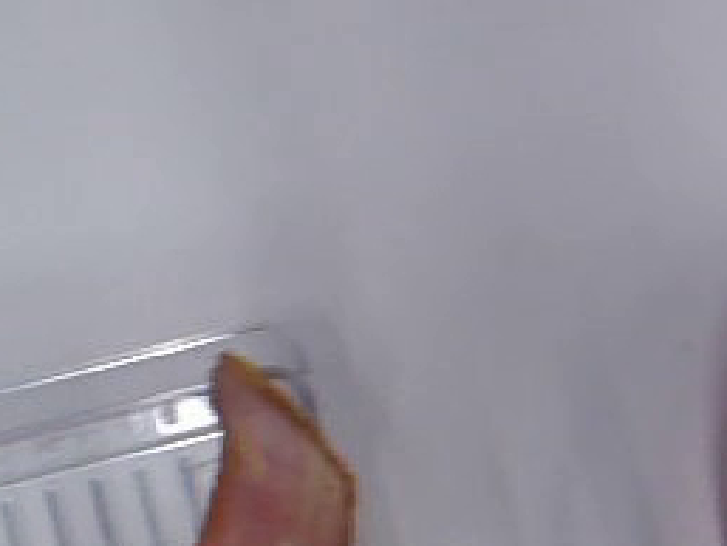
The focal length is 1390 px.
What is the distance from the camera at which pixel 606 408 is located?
0.359 m

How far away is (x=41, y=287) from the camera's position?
0.371 m

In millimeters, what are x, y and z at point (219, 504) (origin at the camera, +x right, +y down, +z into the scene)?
(-34, 56, 337)

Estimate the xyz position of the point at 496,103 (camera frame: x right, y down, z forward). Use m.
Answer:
(0.035, -0.045, 0.374)

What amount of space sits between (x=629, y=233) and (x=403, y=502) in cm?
9.3

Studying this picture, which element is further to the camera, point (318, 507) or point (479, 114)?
point (479, 114)

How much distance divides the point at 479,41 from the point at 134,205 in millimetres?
100

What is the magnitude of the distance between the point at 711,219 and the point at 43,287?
0.572 ft

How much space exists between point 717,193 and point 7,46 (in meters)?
0.189

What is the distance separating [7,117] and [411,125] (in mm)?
103

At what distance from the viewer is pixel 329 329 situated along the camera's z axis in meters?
0.366

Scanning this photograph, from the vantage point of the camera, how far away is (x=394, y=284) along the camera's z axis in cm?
36.7

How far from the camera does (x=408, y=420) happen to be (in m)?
0.361

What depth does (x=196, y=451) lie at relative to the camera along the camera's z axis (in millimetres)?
361

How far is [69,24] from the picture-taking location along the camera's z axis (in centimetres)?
38.2

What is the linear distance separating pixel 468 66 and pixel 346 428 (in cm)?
10.2

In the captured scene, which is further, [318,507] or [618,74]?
[618,74]

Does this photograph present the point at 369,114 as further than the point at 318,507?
Yes

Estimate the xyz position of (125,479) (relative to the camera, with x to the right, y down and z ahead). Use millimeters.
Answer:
(-60, 52, 361)

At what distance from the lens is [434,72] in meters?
0.376

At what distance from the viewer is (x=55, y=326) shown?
0.369m
